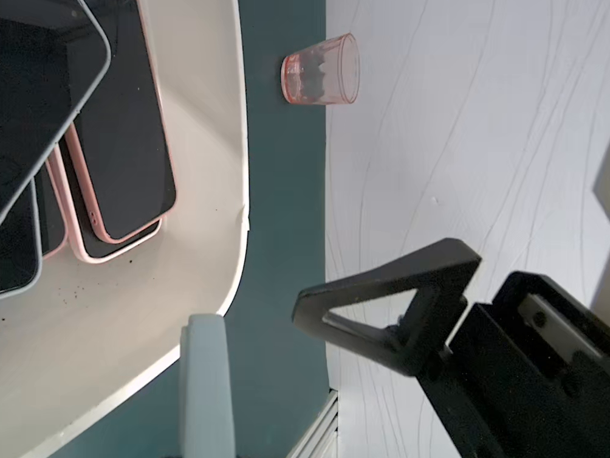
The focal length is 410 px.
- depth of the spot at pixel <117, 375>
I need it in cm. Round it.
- 19 centimeters
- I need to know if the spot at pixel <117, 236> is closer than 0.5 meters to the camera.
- yes
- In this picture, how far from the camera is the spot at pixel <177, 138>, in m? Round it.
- 0.29 meters
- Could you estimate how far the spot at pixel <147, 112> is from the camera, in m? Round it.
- 0.26 meters
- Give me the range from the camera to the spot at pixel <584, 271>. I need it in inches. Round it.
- 25 inches
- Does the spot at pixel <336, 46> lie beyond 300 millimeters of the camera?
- yes
